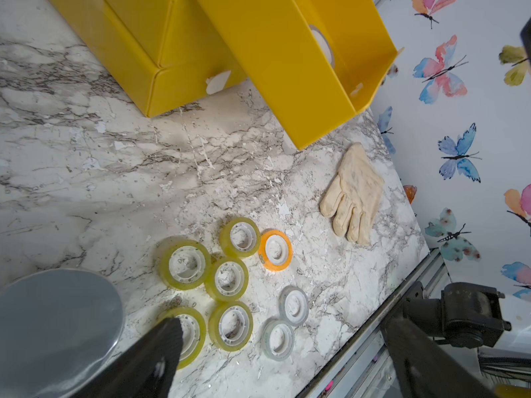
- object width the roll at column 227, row 279: 4.5 centimetres
